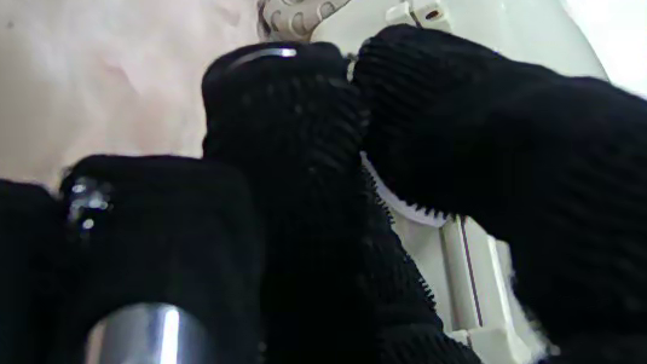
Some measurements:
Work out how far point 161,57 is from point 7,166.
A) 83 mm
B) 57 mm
A)
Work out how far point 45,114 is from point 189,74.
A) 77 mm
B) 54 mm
A)
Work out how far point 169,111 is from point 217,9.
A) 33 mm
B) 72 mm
B)
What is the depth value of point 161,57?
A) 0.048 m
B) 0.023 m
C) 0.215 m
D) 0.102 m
C)
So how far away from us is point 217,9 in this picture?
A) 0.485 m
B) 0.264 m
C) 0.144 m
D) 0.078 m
B)
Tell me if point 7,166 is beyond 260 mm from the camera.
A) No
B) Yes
A)
